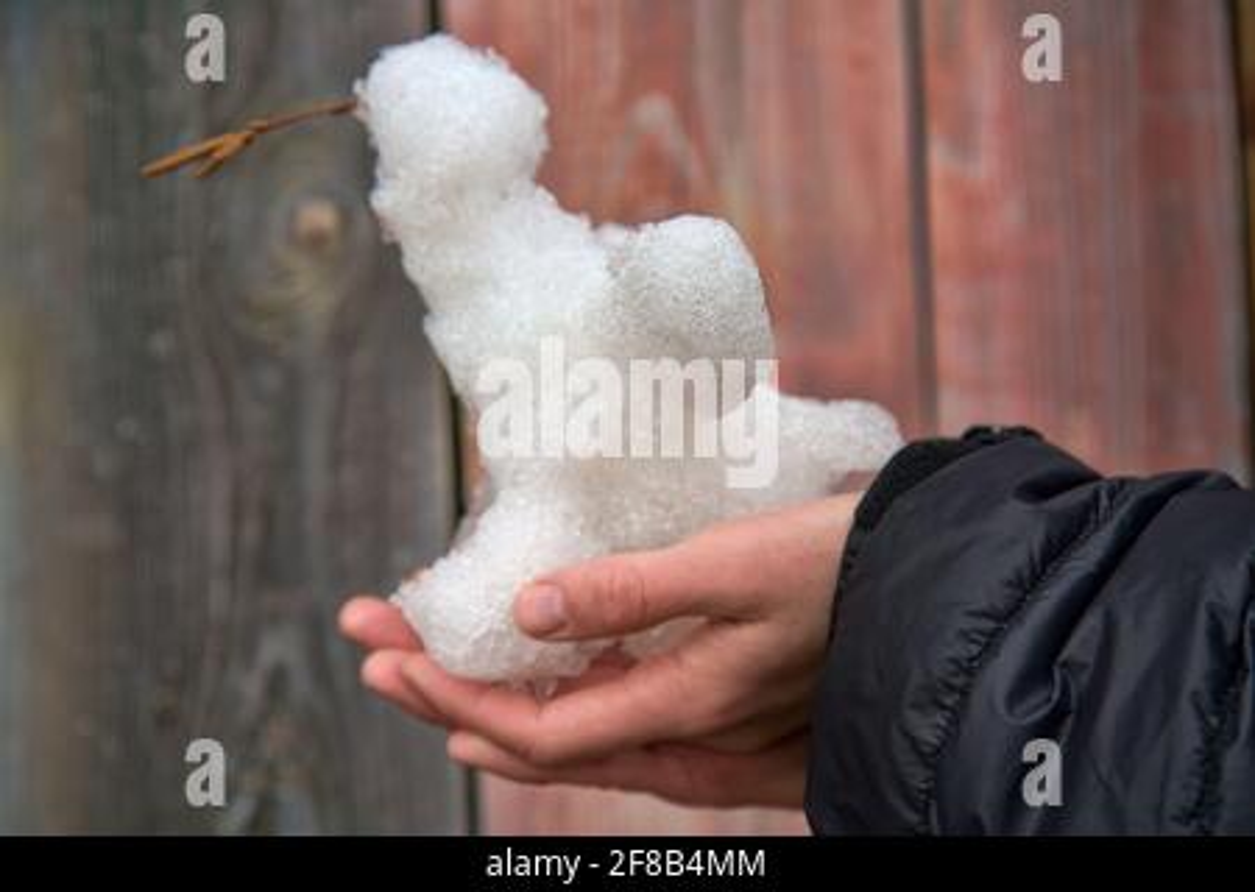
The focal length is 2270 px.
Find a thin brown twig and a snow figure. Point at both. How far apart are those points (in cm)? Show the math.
Thin brown twig: at (238, 140), depth ~ 76.1 cm
Snow figure: at (598, 349), depth ~ 74.8 cm
Gap across the image ~ 14.0 cm
Depth gap = 76.1 - 74.8 = 1.3 cm
Distance = sqrt(gap across the image**2 + depth gap**2) = sqrt(14.0**2 + 1.3**2) = 14.1 cm
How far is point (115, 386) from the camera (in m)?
0.97
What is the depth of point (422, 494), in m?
0.97
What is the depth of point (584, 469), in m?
0.77
